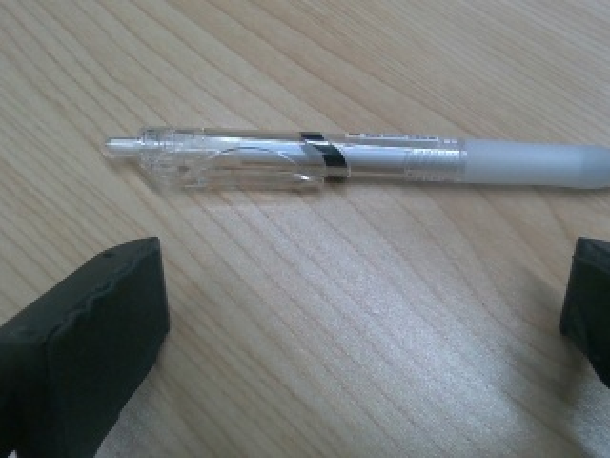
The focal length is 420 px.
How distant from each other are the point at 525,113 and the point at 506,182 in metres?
0.03

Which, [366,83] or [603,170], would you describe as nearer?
[603,170]

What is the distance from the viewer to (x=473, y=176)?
0.11 meters

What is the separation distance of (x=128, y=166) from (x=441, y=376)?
10.0cm

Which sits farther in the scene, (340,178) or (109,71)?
(109,71)

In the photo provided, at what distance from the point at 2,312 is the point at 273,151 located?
2.99 inches

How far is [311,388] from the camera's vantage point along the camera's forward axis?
9.1cm

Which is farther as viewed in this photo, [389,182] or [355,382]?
[389,182]

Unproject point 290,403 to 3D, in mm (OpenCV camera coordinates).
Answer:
(-3, 38, 90)

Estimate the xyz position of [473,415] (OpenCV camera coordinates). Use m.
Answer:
(0.036, 0.040, 0.087)

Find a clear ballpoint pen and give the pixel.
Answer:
(382, 161)

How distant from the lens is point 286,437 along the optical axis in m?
0.09

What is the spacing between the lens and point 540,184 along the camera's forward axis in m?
0.11

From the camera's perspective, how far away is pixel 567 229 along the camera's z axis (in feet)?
0.34

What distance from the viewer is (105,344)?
66mm

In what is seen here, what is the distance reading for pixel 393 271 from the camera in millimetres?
102

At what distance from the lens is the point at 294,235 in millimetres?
108

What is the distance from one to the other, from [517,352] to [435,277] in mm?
25
